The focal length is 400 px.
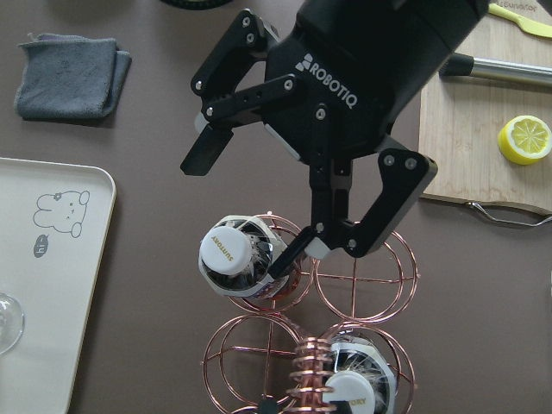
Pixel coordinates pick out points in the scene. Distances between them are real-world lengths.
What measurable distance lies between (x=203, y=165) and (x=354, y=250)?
0.109 metres

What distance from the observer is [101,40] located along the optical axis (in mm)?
546

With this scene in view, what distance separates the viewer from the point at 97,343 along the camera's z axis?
1.485ft

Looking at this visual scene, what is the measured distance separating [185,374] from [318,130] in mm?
354

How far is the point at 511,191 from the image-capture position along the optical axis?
1.629ft

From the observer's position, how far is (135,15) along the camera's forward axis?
1.890 feet

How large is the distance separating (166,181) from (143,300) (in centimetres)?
14.8

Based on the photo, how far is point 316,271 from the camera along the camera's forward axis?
469 mm

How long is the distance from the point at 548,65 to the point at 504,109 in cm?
10.8

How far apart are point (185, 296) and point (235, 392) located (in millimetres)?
120

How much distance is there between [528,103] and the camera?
0.535 metres

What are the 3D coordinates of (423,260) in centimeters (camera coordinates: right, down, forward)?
(17.7, 6.1, 48.5)

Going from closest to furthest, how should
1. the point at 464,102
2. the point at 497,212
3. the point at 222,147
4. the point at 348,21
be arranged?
the point at 348,21, the point at 222,147, the point at 497,212, the point at 464,102

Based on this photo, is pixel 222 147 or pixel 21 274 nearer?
pixel 222 147

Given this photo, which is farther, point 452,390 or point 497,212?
point 497,212

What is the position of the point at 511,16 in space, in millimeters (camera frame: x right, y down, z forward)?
(337, -276, 571)

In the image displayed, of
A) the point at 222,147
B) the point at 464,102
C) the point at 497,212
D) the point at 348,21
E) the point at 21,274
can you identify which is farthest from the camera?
the point at 464,102

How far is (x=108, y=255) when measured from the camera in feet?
1.576

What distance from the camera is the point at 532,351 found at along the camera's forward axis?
45.7 centimetres

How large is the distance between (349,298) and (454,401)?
0.516ft

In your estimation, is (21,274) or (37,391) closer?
(37,391)

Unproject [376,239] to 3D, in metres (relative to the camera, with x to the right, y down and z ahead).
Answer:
(0.048, 0.014, 0.193)

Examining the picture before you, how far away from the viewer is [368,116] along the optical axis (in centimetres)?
19.0
